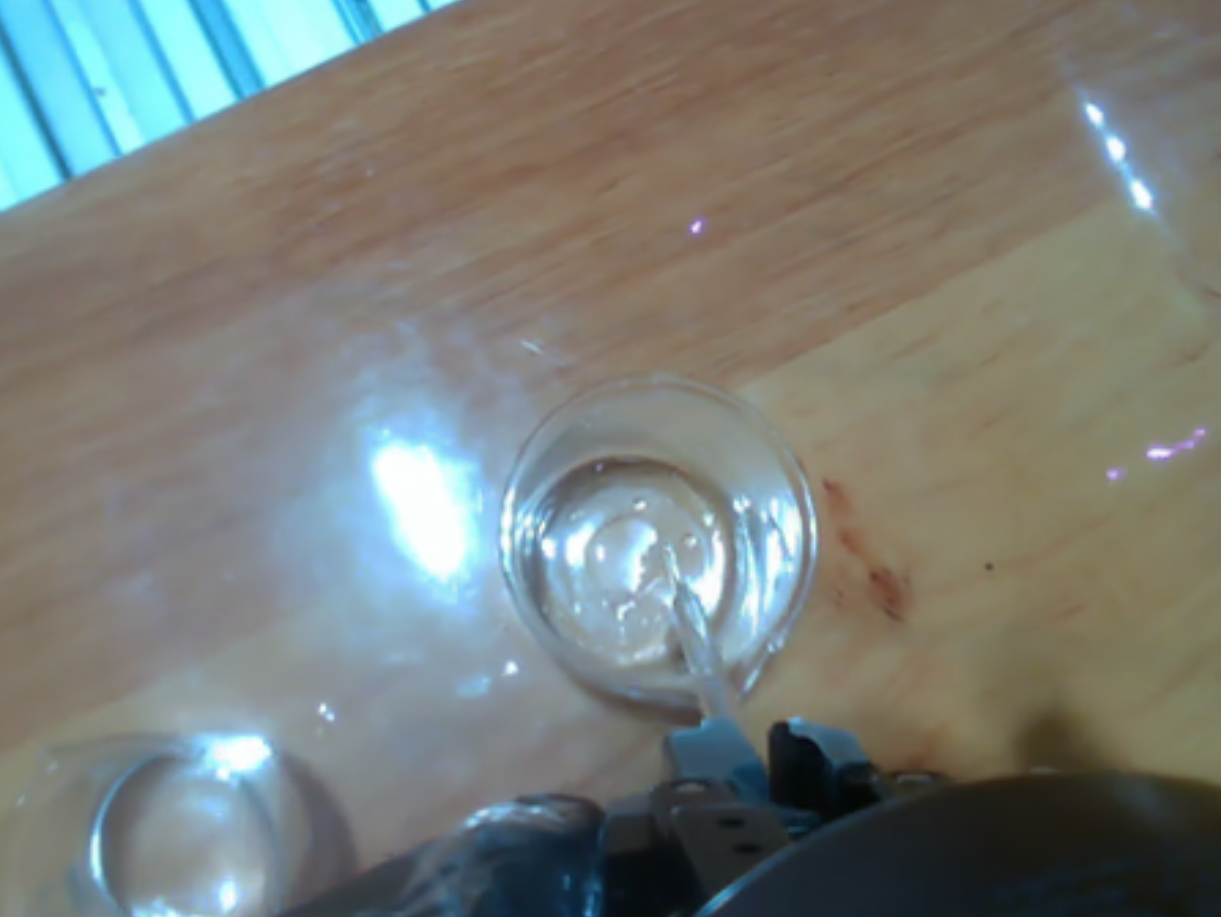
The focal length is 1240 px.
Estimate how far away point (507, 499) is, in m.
0.408
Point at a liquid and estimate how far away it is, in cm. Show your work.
Location: (625, 513)
Edge pixels: (521, 579), (752, 546)
Size in the image = √((752 − 521)² + (579 − 546)²) = 233 px
Real size ≈ 7.7 cm
Depth = focal length × real size / size in the image = 1240 × 7.7 / 233 = 41.0 cm
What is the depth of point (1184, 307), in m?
0.425
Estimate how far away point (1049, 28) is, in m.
0.436
